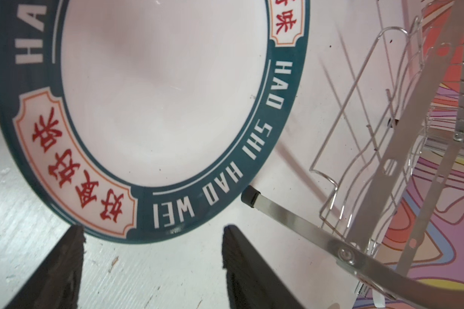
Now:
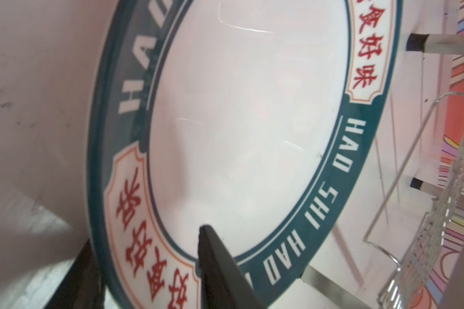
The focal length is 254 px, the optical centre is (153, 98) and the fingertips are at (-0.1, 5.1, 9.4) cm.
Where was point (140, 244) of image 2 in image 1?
[66, 166]
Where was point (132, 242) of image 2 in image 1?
[56, 162]
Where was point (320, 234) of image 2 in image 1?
[256, 163]
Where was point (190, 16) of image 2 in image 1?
out of view
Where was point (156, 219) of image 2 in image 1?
[83, 150]
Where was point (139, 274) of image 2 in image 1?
[66, 186]
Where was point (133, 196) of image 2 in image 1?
[52, 129]
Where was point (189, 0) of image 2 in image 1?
out of view
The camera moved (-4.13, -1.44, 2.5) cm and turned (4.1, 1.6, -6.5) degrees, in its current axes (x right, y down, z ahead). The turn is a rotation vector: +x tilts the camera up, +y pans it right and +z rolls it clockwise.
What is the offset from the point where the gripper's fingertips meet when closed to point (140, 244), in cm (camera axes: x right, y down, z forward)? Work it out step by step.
Match in image 1: (66, 166)
Lens distortion: small
Without the rotation = (66, 166) rotated by (-4.1, -1.6, 6.5) degrees = (48, 176)
Shift in x = 48 - 140 = -92 px
Pixels from centre = 48 - 153 = -105 px
Depth = (focal length * move right - pixels from centre * move ahead) / shift = (254 * (-4.13) - (-105) * 2.5) / (-92) = (-1049.02 - (-262.5)) / (-92) = -786.52 / (-92) = 8.5 cm
Right of the camera ~ -0.4 cm
Down from the camera ~ 4.6 cm
From the fingertips = (right, down, depth) - fingertips = (-0.4, 4.6, 8.5) - (-0.1, 5.1, 9.4) = (-0.3, -0.5, -0.9) cm
Between the fingers? yes
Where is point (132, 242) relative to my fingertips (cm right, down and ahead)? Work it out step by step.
Match in image 1: (56, 162)
Lens distortion: small
Without the rotation = (56, 162) rotated by (-4.1, -1.6, 6.5) degrees = (38, 170)
Shift in x = 38 - 132 = -94 px
Pixels from centre = 38 - 153 = -115 px
Depth = (focal length * move right - pixels from centre * move ahead) / shift = (254 * (-4.13) - (-115) * 2.5) / (-94) = (-1049.02 - (-287.5)) / (-94) = -761.52 / (-94) = 8.1 cm
Right of the camera ~ -0.7 cm
Down from the camera ~ 4.3 cm
From the fingertips = (right, down, depth) - fingertips = (-0.7, 4.3, 8.1) - (-0.1, 5.1, 9.4) = (-0.6, -0.8, -1.3) cm
Between the fingers? maybe
